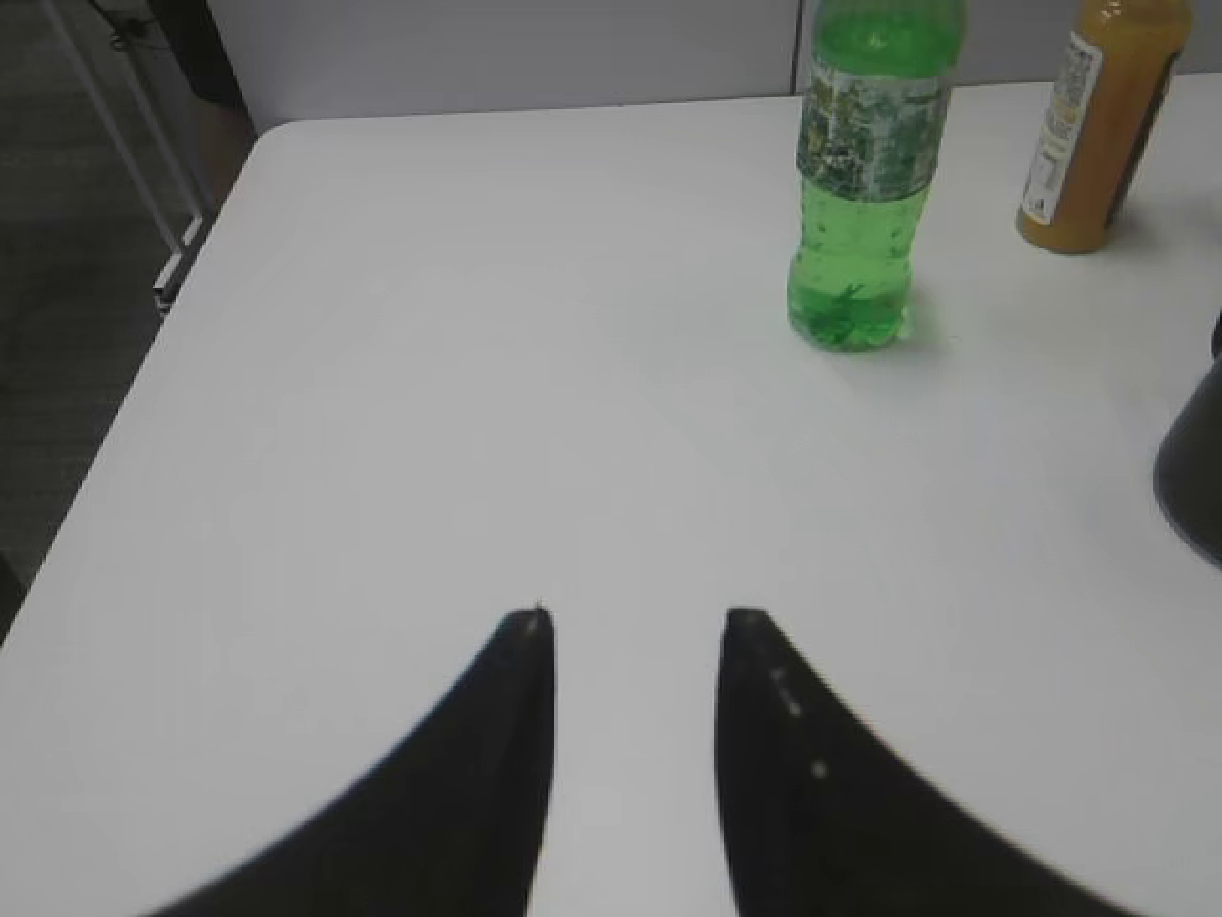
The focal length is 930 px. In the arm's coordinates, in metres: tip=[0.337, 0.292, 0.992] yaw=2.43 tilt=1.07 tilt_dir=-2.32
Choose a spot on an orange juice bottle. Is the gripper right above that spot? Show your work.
Orange juice bottle: pixel (1093, 125)
Where the gripper would land: below the picture
Offset right in the picture ≈ 0.236 m
Offset up in the picture ≈ 0.362 m
Picture right, in the arm's axes = (cos(yaw), sin(yaw)) = (cos(2.43), sin(2.43)) = (-0.757, 0.653)
Picture up, in the arm's axes = (-sin(yaw), cos(yaw)) = (-0.653, -0.757)
Move = offset right × picture right + offset up × picture up = 0.236 × (-0.757, 0.653) + 0.362 × (-0.653, -0.757) = (-0.415, -0.120) m
New position = tip + move = (0.337, 0.292) + (-0.415, -0.120) = (-0.078, 0.172) m
Distance to move = √((-0.415)² + (-0.120)²) = 0.432 m
Lined up (within 0.02 m)? 0.432 ≥ 0.02, so no
